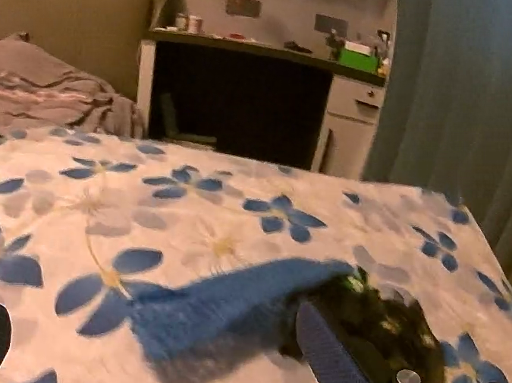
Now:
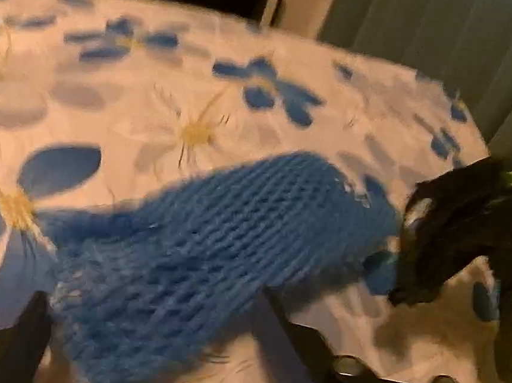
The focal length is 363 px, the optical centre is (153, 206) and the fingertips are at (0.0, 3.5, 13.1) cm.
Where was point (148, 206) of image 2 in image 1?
[185, 282]
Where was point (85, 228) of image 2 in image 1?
[150, 291]
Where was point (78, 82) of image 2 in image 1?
[150, 212]
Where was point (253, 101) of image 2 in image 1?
[267, 227]
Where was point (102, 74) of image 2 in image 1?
[166, 208]
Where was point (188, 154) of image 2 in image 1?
[216, 259]
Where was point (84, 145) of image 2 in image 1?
[152, 250]
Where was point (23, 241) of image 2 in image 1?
[115, 293]
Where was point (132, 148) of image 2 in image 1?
[181, 254]
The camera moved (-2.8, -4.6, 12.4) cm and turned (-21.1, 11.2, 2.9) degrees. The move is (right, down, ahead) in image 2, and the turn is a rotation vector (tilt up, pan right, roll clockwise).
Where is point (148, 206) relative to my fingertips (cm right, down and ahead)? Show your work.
Match in image 1: (185, 282)
Lens distortion: small
Without the rotation = (185, 282) rotated by (21.1, -11.2, -2.9) degrees = (113, 146)
Disparity in y = 146 - 206 = -60 px
Pixels from centre = 146 - 206 = -60 px
Depth = (focal length * move down - pixels from centre * move ahead) / disparity = (363 * (-4.6) - (-60) * 12.4) / (-60) = (-1669.8 - (-744)) / (-60) = -925.8 / (-60) = 15.4 cm
Right of the camera = (x - centre x) * depth / focal length = (148 - 153) * 15.4 / 363 = -0.2 cm
Down from the camera = (y - centre y) * depth / focal length = (206 - 206) * 15.4 / 363 = 0.0 cm
From the fingertips = (right, down, depth) - fingertips = (-0.2, 0.0, 15.4) - (0.0, 3.5, 13.1) = (-0.2, -3.5, 2.3) cm
Would the fingertips close on that exact spot? no
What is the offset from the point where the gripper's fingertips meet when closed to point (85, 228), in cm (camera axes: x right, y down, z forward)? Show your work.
Match in image 1: (150, 291)
Lens distortion: small
Without the rotation = (150, 291) rotated by (21.1, -11.2, -2.9) degrees = (79, 157)
Disparity in y = 157 - 228 = -71 px
Pixels from centre = 157 - 206 = -49 px
Depth = (focal length * move down - pixels from centre * move ahead) / disparity = (363 * (-4.6) - (-49) * 12.4) / (-71) = (-1669.8 - (-607.6)) / (-71) = -1062.2 / (-71) = 15.0 cm
Right of the camera = (x - centre x) * depth / focal length = (85 - 153) * 15.0 / 363 = -2.8 cm
Down from the camera = (y - centre y) * depth / focal length = (228 - 206) * 15.0 / 363 = 0.9 cm
From the fingertips = (right, down, depth) - fingertips = (-2.8, 0.9, 15.0) - (0.0, 3.5, 13.1) = (-2.8, -2.6, 1.9) cm
Would the fingertips close on that exact spot? no
